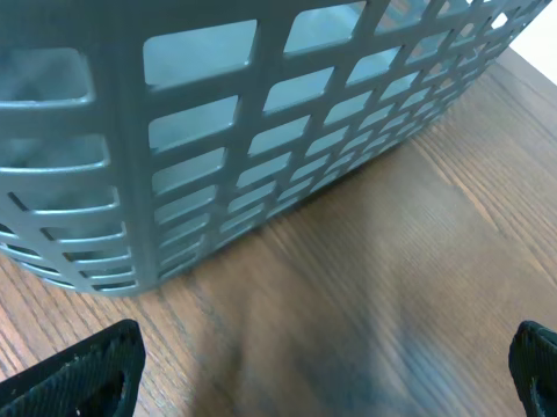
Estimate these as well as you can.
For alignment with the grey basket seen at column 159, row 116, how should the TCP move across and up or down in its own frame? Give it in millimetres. left by 37, up by 54
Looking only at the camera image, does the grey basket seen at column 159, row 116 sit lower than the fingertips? no
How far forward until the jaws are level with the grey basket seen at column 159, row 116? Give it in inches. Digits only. 0.6
